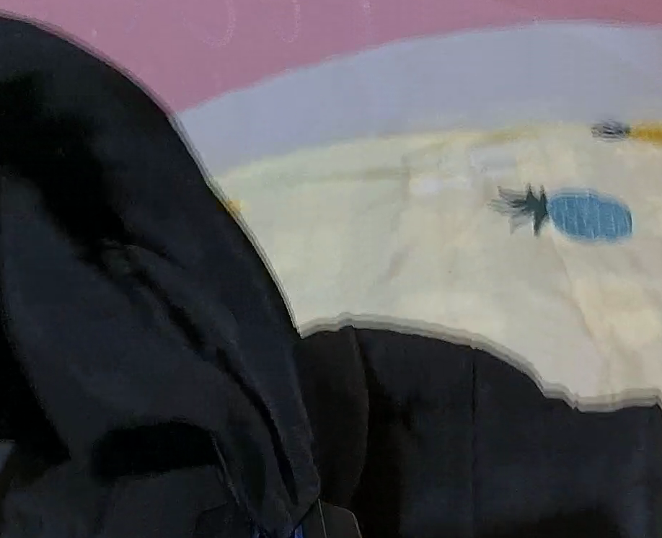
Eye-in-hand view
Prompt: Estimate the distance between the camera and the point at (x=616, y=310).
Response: Estimated at 303 mm.

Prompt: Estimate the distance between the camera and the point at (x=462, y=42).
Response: Estimated at 542 mm.

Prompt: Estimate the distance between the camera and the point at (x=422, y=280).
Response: Estimated at 395 mm.

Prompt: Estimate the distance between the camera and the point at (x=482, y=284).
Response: Estimated at 370 mm.

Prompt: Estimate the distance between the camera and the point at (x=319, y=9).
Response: Estimated at 551 mm.

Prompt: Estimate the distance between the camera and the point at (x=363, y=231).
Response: Estimated at 492 mm.

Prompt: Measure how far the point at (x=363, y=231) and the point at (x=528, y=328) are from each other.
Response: roughly 228 mm

